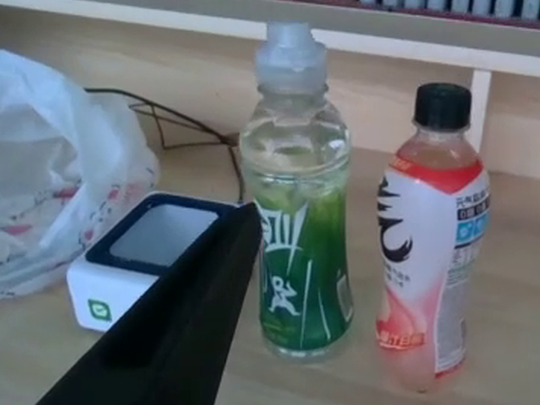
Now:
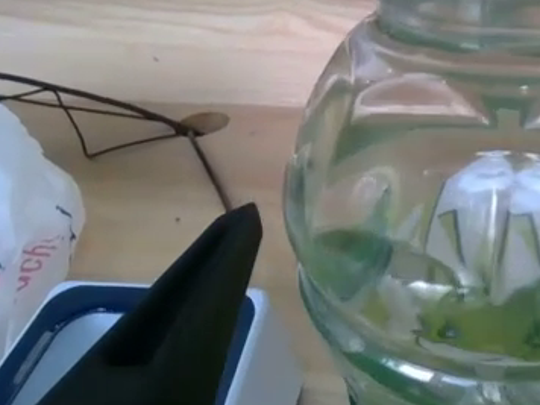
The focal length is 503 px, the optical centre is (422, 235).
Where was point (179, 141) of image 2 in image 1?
[221, 147]
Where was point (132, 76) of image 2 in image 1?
[201, 103]
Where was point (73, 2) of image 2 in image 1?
[176, 54]
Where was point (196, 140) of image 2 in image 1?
[232, 148]
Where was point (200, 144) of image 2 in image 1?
[234, 151]
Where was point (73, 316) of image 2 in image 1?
[155, 205]
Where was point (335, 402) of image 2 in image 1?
hidden
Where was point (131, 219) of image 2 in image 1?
[184, 184]
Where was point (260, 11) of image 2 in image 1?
hidden
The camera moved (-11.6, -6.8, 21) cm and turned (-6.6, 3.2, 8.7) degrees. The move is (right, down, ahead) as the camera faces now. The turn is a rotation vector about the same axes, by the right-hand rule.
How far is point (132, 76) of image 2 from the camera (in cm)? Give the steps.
In image 1: (201, 103)
Lens distortion: small
Without the rotation = (201, 103) rotated by (6.6, -3.2, -8.7) degrees = (135, 74)
Shift in x = 135 - 132 = 3 px, too small to triangulate
Estimated depth ~ 47.0 cm
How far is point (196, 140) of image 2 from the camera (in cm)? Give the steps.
In image 1: (232, 148)
Lens distortion: small
Without the rotation = (232, 148) rotated by (6.6, -3.2, -8.7) degrees = (178, 118)
Shift in y = 118 - 140 = -22 px
Pixels from centre = 118 - 235 = -117 px
Depth = (focal length * move down - pixels from centre * move ahead) / shift = (503 * (-6.8) - (-117) * 21) / (-22) = (-3420.4 - (-2457)) / (-22) = -963.4 / (-22) = 43.8 cm
